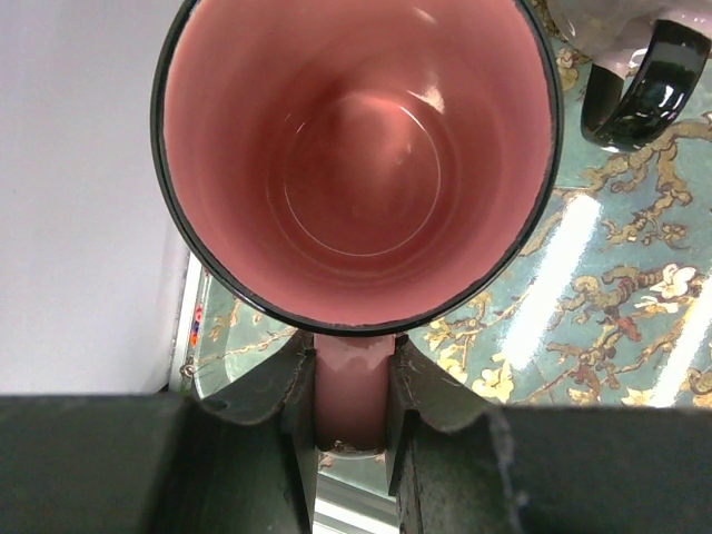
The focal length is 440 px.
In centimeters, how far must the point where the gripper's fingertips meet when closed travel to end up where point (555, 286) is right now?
11.5

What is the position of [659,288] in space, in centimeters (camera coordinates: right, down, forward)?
(14.1, 0.8, 20.0)

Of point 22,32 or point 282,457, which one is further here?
point 22,32

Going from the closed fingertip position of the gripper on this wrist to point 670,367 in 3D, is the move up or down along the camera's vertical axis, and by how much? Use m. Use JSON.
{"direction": "down", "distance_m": 0.028}

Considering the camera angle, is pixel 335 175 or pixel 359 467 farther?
pixel 359 467

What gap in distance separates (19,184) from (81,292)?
0.067 m

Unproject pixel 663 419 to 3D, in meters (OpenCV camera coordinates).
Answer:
(0.023, 0.011, 0.033)

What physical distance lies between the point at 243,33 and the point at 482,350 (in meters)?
0.181

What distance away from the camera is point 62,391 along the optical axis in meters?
0.223

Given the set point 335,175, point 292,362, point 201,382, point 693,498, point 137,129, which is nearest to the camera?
point 693,498

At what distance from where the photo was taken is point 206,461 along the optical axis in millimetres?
46

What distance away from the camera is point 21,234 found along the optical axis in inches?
6.72

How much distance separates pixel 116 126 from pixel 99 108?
13 mm

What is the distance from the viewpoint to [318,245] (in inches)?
5.47

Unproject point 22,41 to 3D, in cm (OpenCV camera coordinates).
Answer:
(-11.5, -7.9, 14.7)

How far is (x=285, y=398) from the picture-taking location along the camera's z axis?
0.079 metres

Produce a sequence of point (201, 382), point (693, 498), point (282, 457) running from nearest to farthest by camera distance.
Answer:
1. point (693, 498)
2. point (282, 457)
3. point (201, 382)

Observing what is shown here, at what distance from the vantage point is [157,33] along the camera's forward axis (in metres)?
0.204

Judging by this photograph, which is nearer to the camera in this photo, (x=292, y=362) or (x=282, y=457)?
(x=282, y=457)

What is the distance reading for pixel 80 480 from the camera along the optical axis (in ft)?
0.099

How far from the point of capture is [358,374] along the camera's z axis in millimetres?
107

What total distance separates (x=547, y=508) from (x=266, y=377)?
6.8 centimetres

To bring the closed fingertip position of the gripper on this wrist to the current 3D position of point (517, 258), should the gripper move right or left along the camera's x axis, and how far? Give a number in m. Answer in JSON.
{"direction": "right", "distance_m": 0.080}

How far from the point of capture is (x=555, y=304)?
21.1 centimetres

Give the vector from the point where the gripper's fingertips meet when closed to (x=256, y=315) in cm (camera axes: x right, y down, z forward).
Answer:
(-5.5, 0.6, 9.7)

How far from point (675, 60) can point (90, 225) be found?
23.2cm

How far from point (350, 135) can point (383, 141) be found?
0.034 ft
